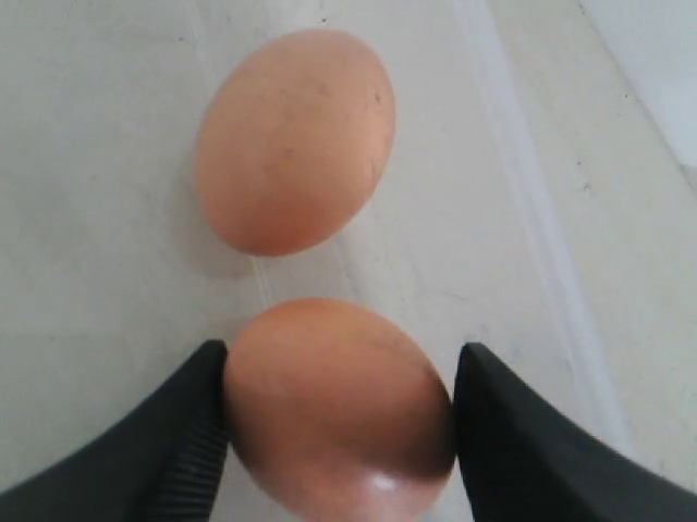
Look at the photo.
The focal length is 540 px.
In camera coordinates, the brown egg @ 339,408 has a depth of 9.3 cm.
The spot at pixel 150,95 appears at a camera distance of 13.6 cm.
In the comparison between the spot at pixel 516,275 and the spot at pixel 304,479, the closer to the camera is the spot at pixel 304,479.
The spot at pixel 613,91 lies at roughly 22.3 cm from the camera.
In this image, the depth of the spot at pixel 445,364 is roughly 15.7 cm.
